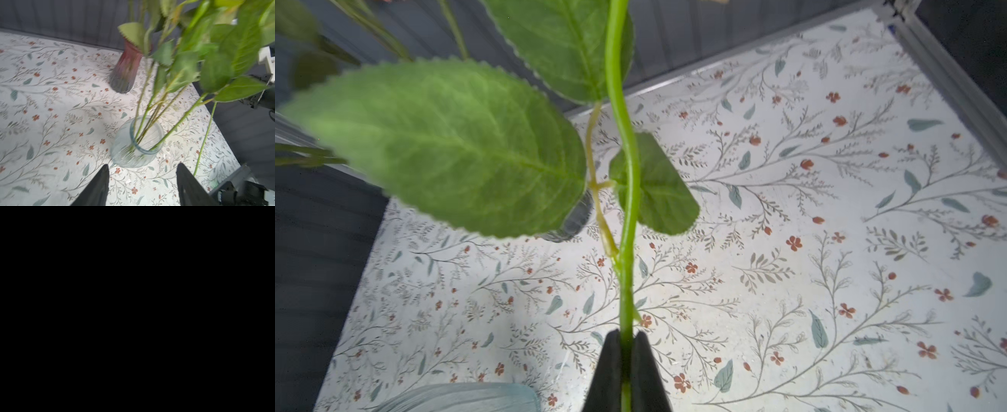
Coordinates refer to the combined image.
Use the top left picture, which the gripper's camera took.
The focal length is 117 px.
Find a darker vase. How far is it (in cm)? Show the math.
Pixel: (126, 70)
Opposite edges: (117, 63), (137, 70)
Apparent span = sqrt((137 - 117)^2 + (70 - 63)^2) = 21 px
True span ≈ 7.9 cm
Depth = focal length * true span / apparent span = 117 * 7.9 / 21 = 44.0 cm
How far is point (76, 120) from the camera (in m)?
0.376
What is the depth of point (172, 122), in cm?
55.2
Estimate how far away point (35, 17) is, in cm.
45.1
